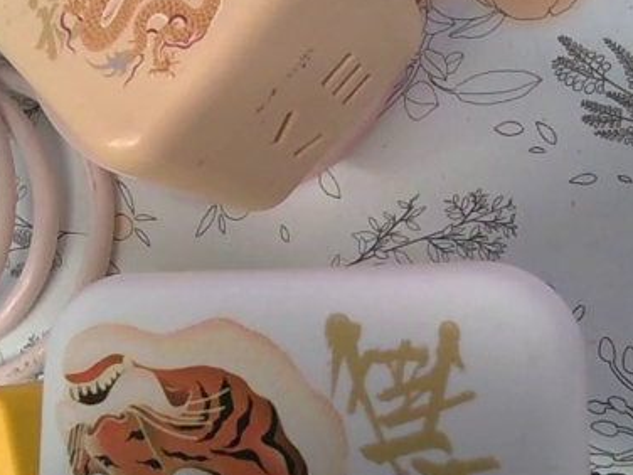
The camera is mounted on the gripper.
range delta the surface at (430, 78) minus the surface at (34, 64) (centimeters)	7
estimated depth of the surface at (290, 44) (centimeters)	11
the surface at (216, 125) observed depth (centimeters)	12
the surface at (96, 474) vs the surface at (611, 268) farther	surface at (611, 268)
